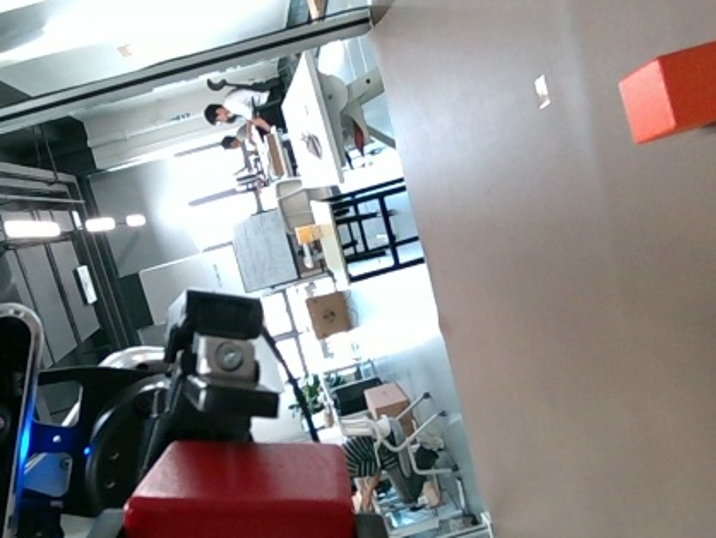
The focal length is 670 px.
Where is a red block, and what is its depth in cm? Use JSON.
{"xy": [687, 89], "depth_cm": 43.6}
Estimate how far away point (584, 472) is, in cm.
87.4
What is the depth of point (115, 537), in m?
0.143
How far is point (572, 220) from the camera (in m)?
0.716
